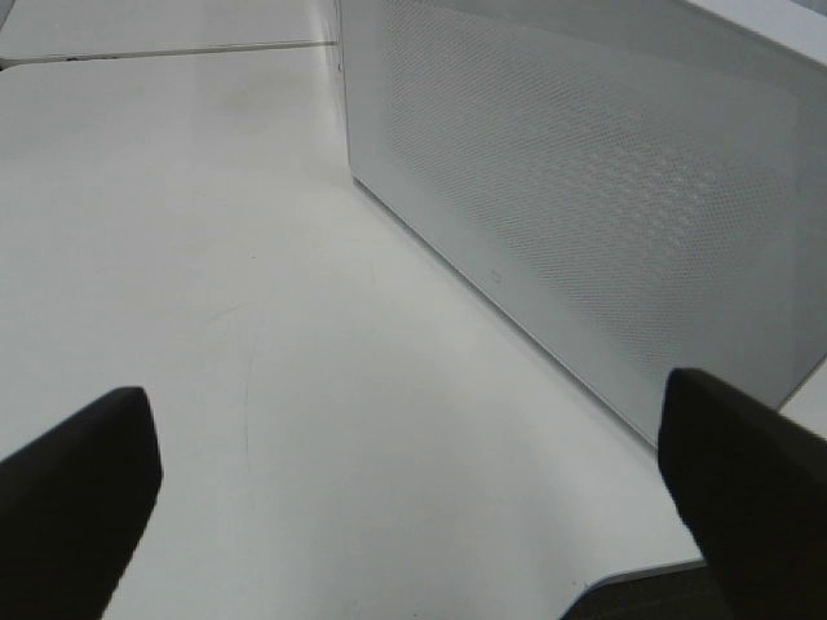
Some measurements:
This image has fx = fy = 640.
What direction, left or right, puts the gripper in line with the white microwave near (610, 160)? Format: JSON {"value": "right"}
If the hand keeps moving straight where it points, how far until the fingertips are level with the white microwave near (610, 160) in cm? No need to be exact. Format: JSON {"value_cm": 18}
